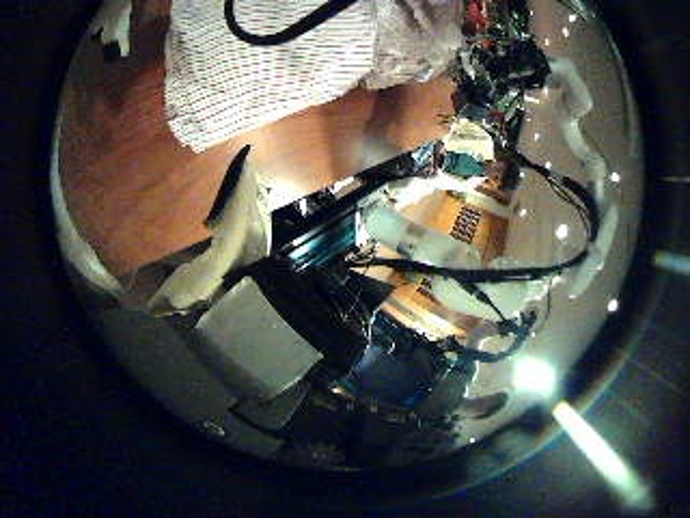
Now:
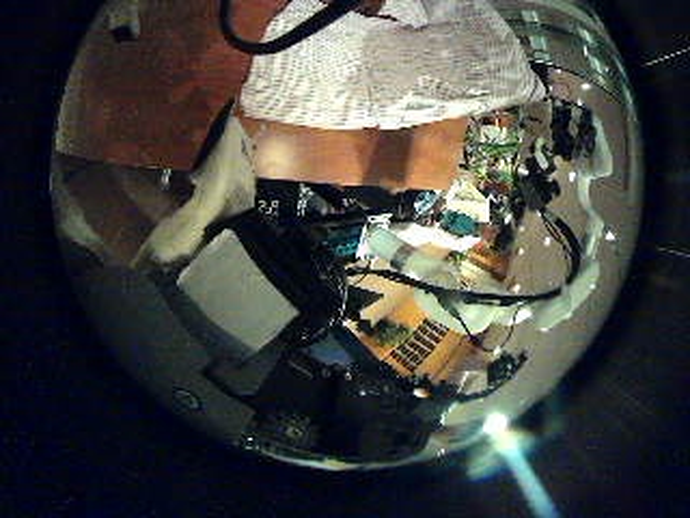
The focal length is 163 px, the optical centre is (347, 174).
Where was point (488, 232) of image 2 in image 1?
[493, 170]
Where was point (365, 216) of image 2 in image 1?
[356, 203]
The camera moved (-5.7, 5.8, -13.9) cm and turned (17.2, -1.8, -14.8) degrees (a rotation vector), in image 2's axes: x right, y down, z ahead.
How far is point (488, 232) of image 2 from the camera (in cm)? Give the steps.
Same point in image 1: (493, 170)
Lens distortion: too large to triangulate
Estimated depth ≈ 90.5 cm
